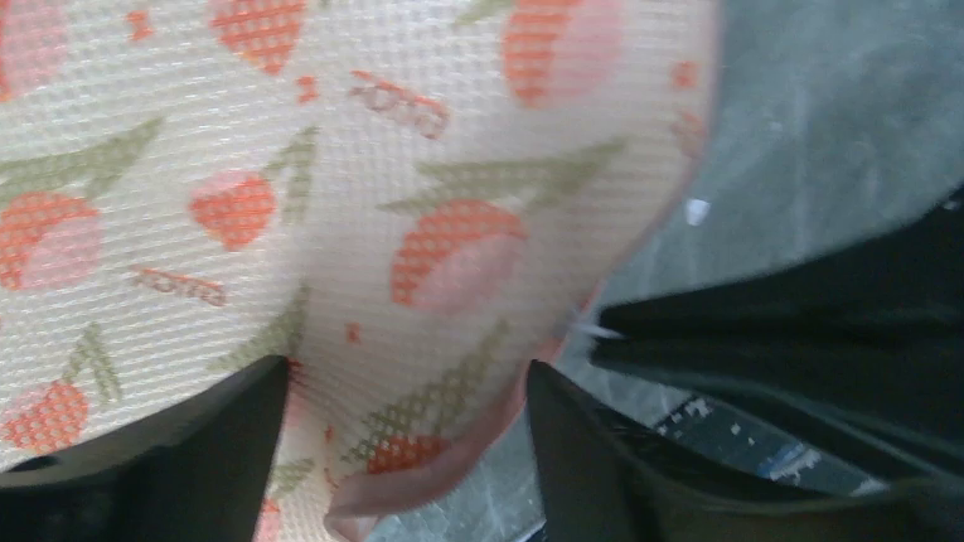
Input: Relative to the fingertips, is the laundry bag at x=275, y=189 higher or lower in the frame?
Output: higher
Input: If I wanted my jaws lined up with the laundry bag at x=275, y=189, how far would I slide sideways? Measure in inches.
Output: left 1.3 in
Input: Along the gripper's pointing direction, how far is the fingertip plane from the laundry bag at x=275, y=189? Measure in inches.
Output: roughly 1.0 in
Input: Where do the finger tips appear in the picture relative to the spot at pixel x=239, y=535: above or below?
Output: above
